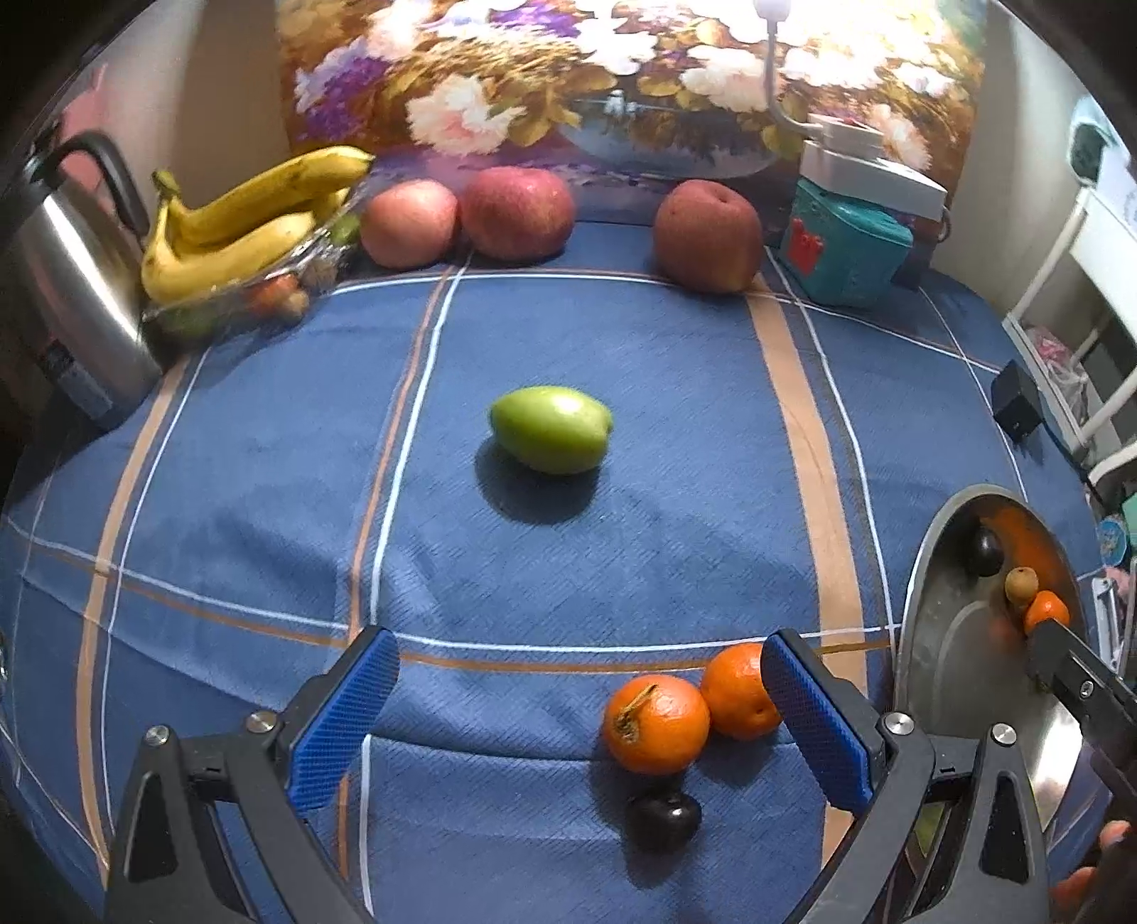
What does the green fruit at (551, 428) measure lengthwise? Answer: Estimated 5.1 cm.
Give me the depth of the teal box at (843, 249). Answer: 21.9 cm.
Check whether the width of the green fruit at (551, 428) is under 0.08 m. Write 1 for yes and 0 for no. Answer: 1
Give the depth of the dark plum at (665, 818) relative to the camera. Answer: That's 11.5 cm.
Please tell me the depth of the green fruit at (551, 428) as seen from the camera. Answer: Looks like 16.7 cm.
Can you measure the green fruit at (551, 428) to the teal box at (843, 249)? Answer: Looks like 24.4 cm.
